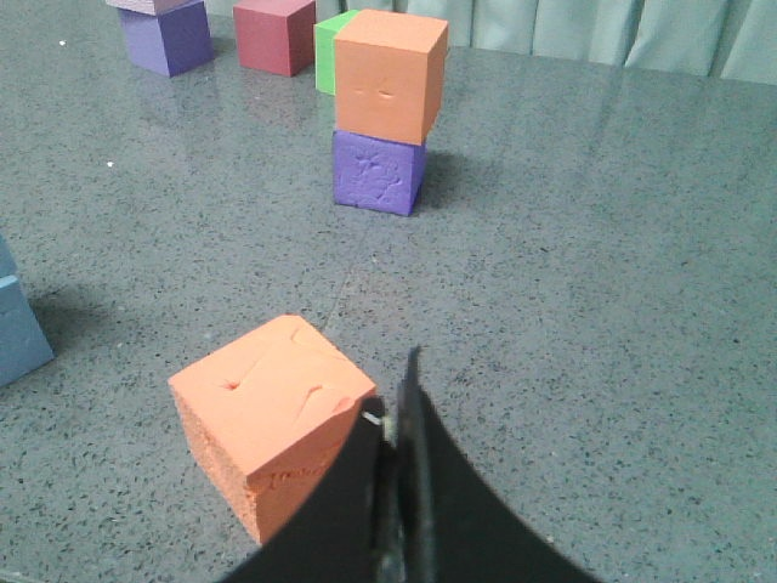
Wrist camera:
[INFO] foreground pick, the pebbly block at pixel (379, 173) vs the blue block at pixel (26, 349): the blue block
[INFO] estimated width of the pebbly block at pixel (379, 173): 6.3 centimetres
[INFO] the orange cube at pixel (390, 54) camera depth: 36.5 centimetres
